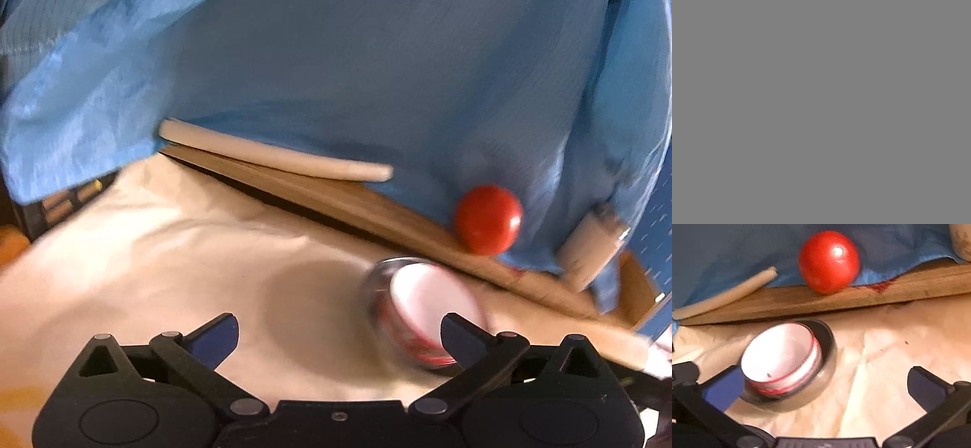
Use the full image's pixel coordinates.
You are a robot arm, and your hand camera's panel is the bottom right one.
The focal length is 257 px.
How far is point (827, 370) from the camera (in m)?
0.246
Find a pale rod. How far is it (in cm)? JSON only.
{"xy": [725, 301], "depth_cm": 38.6}
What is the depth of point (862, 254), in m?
0.308
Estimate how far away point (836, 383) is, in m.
0.272
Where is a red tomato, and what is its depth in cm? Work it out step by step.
Pixel: (829, 261)
Edges: (814, 234), (843, 288)
Size in the image = √((843 − 814)² + (288 − 234)²) = 61 px
True size ≈ 6.9 cm
Depth = focal length × true size ÷ size in the image = 257 × 6.9 ÷ 61 = 29.1 cm
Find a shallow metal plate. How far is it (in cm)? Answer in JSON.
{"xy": [828, 343], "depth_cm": 26.7}
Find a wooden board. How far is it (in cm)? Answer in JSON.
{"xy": [926, 283], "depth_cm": 24.4}
